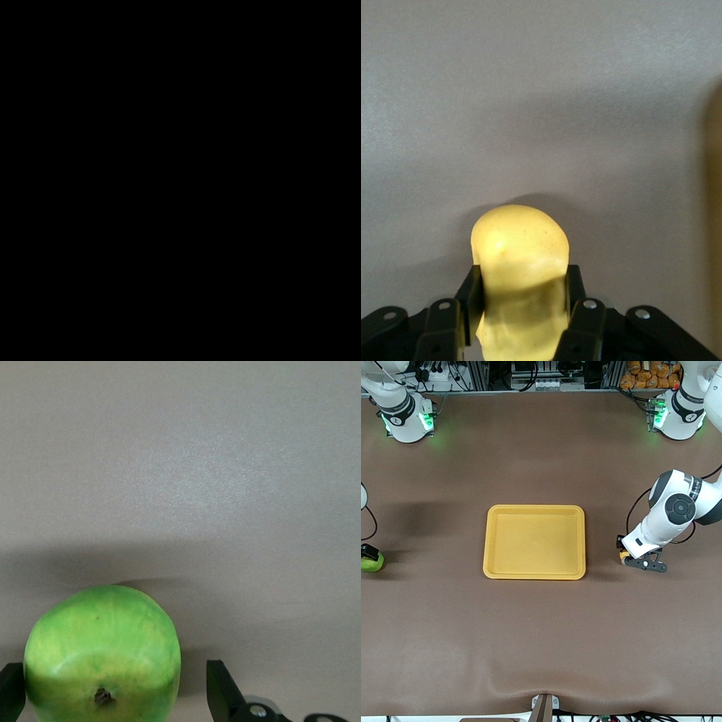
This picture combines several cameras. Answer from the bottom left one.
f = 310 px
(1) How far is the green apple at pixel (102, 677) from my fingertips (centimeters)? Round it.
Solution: Estimated at 3 centimeters.
